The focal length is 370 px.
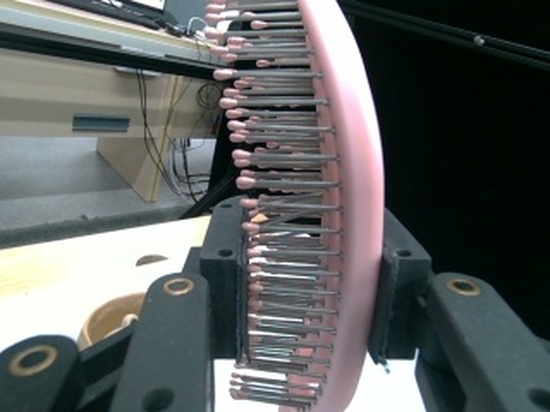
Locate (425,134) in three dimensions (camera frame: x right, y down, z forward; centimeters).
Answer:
(45.2, -21.5, 114.5)

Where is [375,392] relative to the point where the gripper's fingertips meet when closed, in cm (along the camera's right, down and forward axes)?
(9.3, 17.4, 25.2)

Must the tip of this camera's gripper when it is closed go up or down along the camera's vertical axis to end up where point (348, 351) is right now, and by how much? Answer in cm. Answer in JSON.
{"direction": "down", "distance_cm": 2.6}

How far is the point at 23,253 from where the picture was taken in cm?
39.5

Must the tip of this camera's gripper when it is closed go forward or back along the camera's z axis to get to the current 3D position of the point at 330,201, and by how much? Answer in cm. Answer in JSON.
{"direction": "back", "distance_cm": 3.0}

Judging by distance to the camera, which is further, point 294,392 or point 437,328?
point 294,392

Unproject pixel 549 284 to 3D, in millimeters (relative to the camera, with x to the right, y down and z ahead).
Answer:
(682, 195, 954)

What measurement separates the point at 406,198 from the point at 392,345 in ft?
3.95

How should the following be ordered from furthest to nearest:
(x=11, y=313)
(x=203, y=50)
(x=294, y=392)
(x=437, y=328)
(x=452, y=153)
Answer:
(x=203, y=50)
(x=452, y=153)
(x=11, y=313)
(x=294, y=392)
(x=437, y=328)

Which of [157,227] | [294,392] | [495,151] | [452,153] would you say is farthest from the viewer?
[452,153]

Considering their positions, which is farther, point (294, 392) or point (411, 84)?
point (411, 84)

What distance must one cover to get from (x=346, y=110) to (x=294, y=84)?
0.02 m

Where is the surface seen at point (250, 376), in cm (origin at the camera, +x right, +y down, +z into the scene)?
(-0.7, 4.8, 10.4)

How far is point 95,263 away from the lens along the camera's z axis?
0.41 m

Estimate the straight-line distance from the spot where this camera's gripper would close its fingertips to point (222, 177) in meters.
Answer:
1.47

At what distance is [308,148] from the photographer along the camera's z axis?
0.292 feet

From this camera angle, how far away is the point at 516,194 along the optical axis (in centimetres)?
98.3

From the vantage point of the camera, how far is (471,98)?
40.55 inches

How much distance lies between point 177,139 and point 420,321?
1.75 meters

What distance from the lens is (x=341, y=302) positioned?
0.275ft

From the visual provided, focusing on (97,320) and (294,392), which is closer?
(294,392)

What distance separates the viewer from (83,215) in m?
1.48

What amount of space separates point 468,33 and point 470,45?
3.3 cm

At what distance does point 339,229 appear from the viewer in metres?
0.08

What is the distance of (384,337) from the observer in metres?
0.08

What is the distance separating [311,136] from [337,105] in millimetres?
11

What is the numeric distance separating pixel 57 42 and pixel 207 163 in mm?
1206
